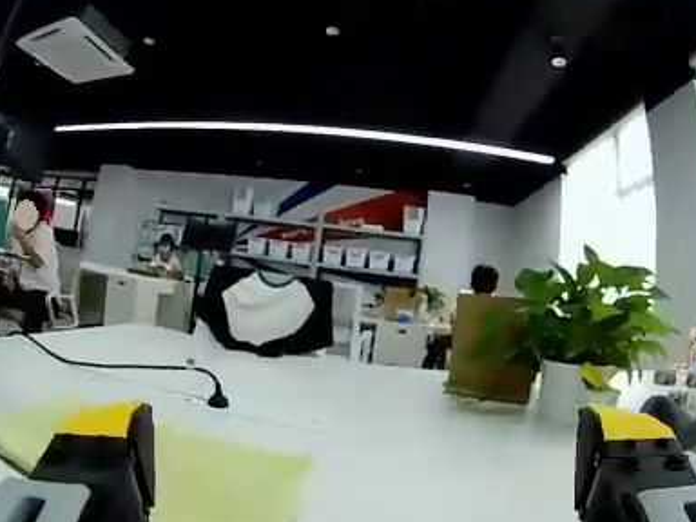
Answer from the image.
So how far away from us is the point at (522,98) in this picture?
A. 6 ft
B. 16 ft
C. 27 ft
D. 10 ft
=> D. 10 ft
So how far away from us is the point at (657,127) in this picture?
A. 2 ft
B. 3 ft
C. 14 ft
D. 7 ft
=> D. 7 ft
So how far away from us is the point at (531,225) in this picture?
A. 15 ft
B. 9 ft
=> A. 15 ft
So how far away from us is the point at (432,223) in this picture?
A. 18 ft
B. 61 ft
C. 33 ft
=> A. 18 ft
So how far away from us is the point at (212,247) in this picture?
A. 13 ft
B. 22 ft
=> A. 13 ft
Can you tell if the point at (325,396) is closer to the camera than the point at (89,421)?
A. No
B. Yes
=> A. No
